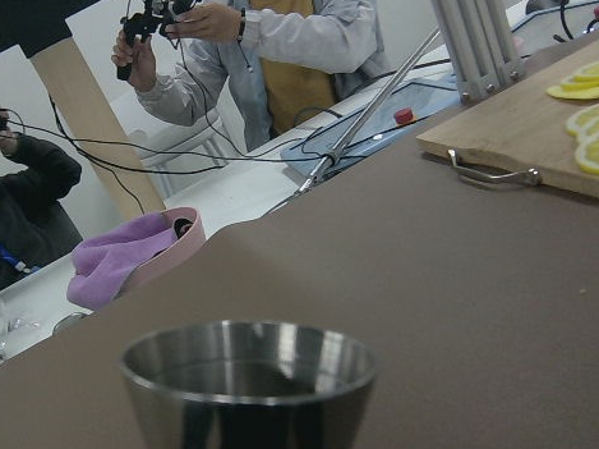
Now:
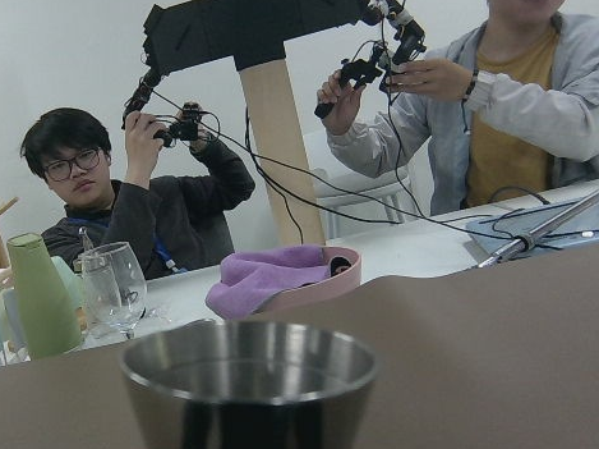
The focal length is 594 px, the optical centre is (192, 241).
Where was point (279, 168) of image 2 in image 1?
[99, 146]
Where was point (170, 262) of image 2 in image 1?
[20, 265]
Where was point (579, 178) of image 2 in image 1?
[358, 87]
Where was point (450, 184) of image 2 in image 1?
[256, 117]
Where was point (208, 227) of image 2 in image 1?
[48, 218]
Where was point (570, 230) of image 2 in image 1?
[363, 137]
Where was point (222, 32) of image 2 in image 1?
[0, 22]
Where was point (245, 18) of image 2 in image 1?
[21, 3]
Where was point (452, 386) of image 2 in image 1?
[306, 309]
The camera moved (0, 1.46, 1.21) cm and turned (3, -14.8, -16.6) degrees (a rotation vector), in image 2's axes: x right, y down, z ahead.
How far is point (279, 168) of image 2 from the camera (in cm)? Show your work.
Match in image 1: (99, 146)
Lens distortion: small
Without the rotation = (99, 146) rotated by (-3, 14.8, 16.6) degrees = (278, 177)
Shift in y = 177 − 168 = 9 px, too small to triangulate
Estimated depth ≈ 118.0 cm
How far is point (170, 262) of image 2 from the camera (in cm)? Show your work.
Match in image 1: (20, 265)
Lens distortion: small
Without the rotation = (20, 265) rotated by (-3, 14.8, 16.6) degrees = (172, 268)
Shift in y = 268 − 262 = 6 px, too small to triangulate
Estimated depth ≈ 142.1 cm
